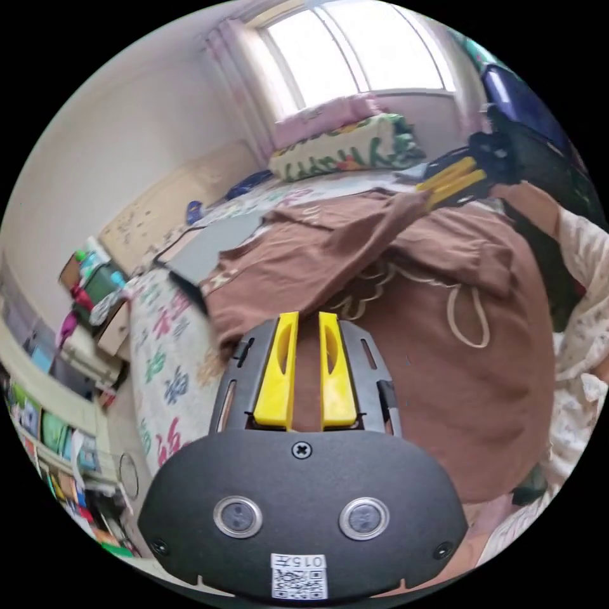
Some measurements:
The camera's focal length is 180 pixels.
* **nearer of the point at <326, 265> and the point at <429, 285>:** point at <429, 285>
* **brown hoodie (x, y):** <445, 354>
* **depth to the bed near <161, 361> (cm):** 44.7
